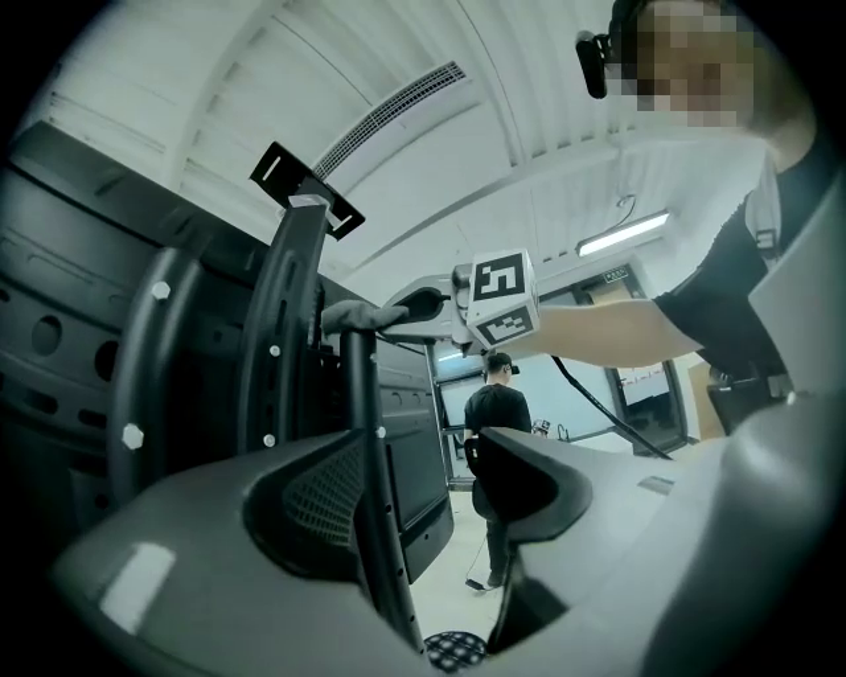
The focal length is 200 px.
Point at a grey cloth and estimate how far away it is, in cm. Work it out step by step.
Pixel: (345, 316)
Edge pixels: (321, 319), (408, 310)
Apparent size = √((408 − 321)² + (319 − 310)²) = 87 px
True size ≈ 11.7 cm
Distance from the camera = focal length × true size ÷ apparent size = 200 × 11.7 ÷ 87 = 26.9 cm
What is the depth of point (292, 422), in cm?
17.8
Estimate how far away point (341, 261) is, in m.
1.570
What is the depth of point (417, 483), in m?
0.438
